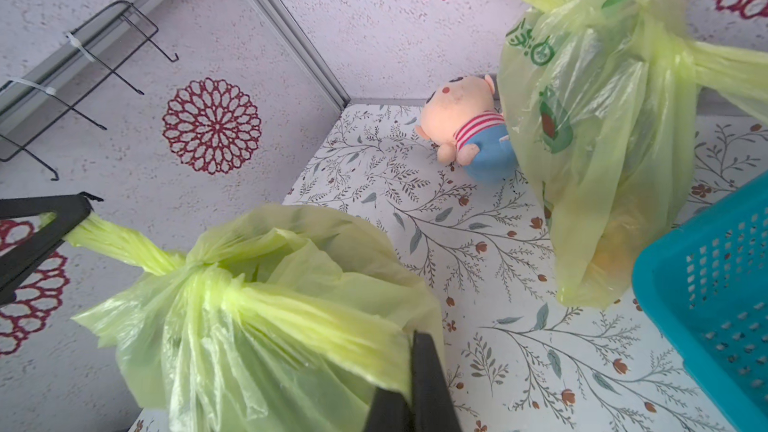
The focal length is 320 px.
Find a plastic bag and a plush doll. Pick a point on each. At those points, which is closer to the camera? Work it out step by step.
Plastic bag: pixel (602, 74), depth ≈ 21.1 cm
Plush doll: pixel (461, 123), depth ≈ 44.3 cm
Comparison: 21.1 < 44.3
Closer to the camera: plastic bag
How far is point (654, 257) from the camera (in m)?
0.232
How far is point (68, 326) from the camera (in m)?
0.490
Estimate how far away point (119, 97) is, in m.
0.494
